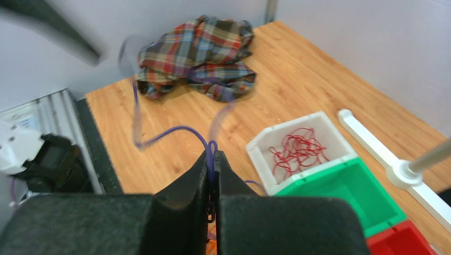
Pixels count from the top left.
> check: width of the white bin at <339, 151> < 8 cm? Reply YES or NO.
NO
> Longest visible extent of the white bin at <339, 151>, in cm? Use a full sentence.
The longest visible dimension of the white bin at <339, 151> is 18.4 cm.
> how far away is the white stand at <404, 171> from the camera in this shot
Report lengths in cm. Use a full sentence.
In this image, the depth of the white stand at <404, 171> is roughly 46.0 cm.
